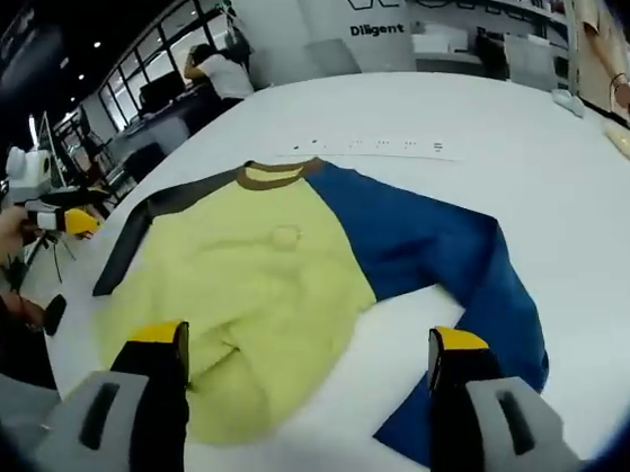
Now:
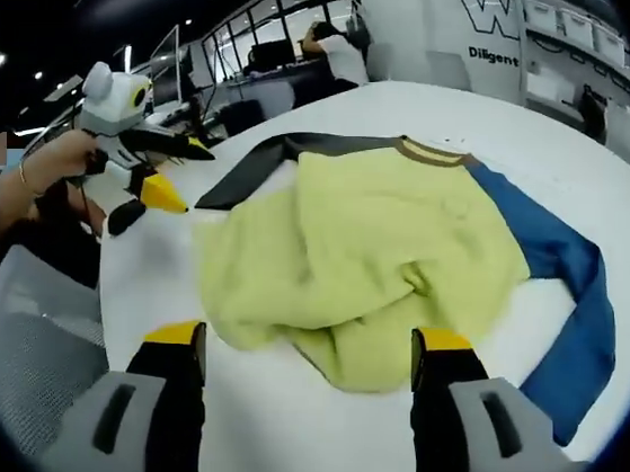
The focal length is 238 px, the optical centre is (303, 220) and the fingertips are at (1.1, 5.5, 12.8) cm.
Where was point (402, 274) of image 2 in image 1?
[219, 337]
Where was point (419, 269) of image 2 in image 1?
[231, 330]
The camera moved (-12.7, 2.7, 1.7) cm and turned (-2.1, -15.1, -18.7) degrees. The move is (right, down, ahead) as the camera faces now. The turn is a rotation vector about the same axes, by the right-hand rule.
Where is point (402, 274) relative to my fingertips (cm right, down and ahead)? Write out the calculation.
In image 1: (219, 337)
Lens distortion: too large to triangulate
Depth ~ 17.6 cm
Right of the camera ~ 8.0 cm
Down from the camera ~ 4.3 cm
Offset = (right, down, depth) - fingertips = (8.0, 4.3, 17.6) - (1.1, 5.5, 12.8) = (6.9, -1.2, 4.8) cm
Between the fingers? no
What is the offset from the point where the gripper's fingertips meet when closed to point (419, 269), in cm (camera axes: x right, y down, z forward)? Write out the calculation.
In image 1: (231, 330)
Lens distortion: too large to triangulate
Depth ~ 17.5 cm
Right of the camera ~ 9.5 cm
Down from the camera ~ 4.0 cm
Offset = (right, down, depth) - fingertips = (9.5, 4.0, 17.5) - (1.1, 5.5, 12.8) = (8.4, -1.5, 4.7) cm
Between the fingers? no
